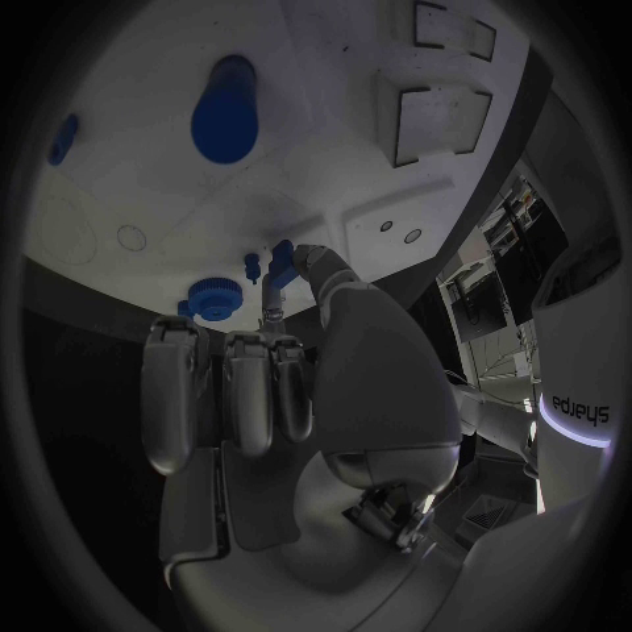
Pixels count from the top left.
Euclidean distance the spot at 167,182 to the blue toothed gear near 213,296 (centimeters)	11.3
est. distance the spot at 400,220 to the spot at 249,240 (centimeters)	14.0
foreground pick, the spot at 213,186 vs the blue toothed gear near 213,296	spot at 213,186
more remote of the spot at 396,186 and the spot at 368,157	spot at 396,186
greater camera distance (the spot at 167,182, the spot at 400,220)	spot at 400,220
